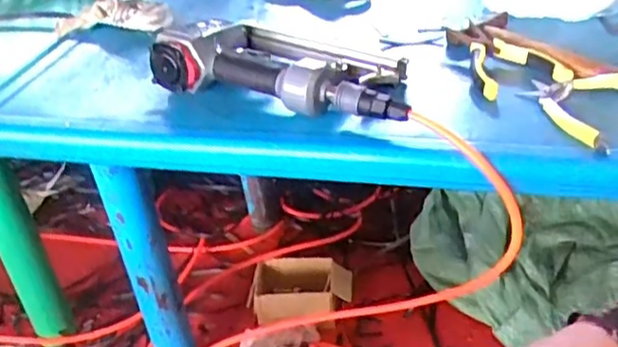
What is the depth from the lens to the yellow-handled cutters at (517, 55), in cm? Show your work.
Edges: (469, 20), (561, 99)
Physical size parallel to the image plane ≈ 13.8 cm
Size in the image = sqrt((561 - 469)^2 + (99 - 20)^2) = 121 px
Focal length ≈ 630 px
Depth = focal length * physical size / size in the image = 630 * 13.8 / 121 = 71.9 cm
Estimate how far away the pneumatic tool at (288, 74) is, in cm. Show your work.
Edges: (149, 60), (410, 106)
Physical size parallel to the image plane ≈ 28.5 cm
Size in the image = sqrt((410 - 149)^2 + (106 - 60)^2) = 265 px
Depth = focal length * physical size / size in the image = 630 * 28.5 / 265 = 67.8 cm
